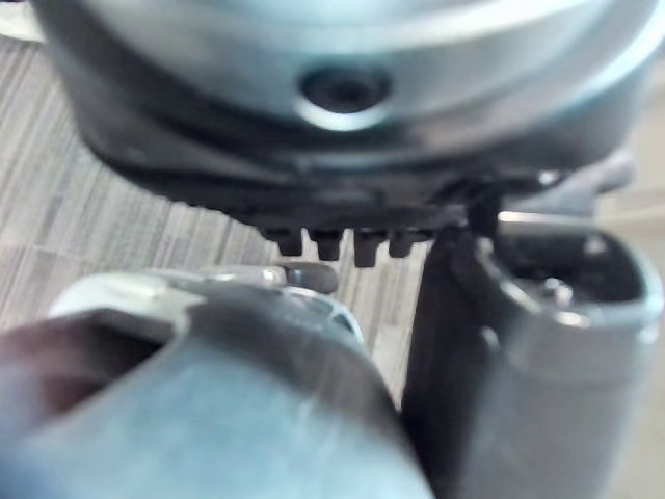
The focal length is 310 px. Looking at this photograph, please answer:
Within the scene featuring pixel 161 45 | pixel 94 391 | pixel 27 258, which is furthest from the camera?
pixel 27 258

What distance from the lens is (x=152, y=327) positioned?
0.079 m

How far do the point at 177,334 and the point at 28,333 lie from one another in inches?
1.16

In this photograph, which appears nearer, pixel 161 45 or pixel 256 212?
pixel 161 45

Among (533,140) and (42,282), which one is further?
(42,282)

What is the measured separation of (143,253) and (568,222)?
665 mm

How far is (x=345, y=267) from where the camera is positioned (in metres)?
0.619

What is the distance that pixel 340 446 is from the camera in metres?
0.061

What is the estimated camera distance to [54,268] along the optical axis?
55.8cm

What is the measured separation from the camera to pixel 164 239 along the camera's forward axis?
1.891 feet

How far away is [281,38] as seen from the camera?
0.141 feet

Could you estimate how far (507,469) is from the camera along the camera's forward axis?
5.0 cm

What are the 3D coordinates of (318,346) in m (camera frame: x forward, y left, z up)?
(0.088, 0.008, -0.023)

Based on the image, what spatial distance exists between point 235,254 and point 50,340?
0.547 metres

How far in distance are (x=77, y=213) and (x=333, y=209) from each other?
0.696 metres

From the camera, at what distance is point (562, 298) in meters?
0.046

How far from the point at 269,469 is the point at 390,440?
0.94 inches

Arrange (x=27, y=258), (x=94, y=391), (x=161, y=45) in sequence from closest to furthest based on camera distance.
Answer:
(x=161, y=45)
(x=94, y=391)
(x=27, y=258)

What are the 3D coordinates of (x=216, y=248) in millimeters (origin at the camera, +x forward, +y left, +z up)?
(587, 246, 34)

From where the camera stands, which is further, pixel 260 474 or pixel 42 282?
pixel 42 282

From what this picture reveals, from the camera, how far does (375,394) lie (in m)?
0.079

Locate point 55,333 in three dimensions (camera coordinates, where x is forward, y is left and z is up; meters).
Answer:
(0.069, 0.065, -0.015)
